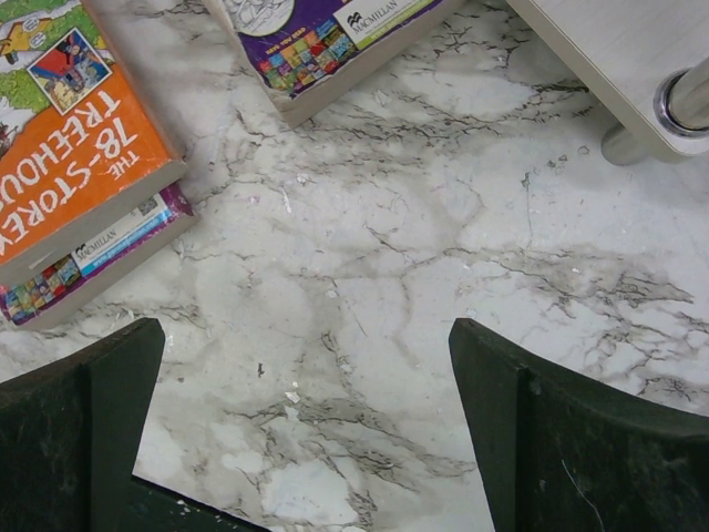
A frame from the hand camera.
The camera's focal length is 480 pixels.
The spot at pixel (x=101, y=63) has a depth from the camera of 10 inches.
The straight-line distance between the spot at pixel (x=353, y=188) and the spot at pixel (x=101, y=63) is 6 inches.
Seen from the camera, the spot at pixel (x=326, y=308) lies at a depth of 12 inches.
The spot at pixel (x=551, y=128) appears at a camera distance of 11 inches.
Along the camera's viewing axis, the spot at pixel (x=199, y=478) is 12 inches out.
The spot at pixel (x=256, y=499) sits 12 inches from the camera.
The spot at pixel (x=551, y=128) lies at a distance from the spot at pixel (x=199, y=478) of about 12 inches.
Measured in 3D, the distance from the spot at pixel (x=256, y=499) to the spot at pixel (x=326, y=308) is 5 inches.
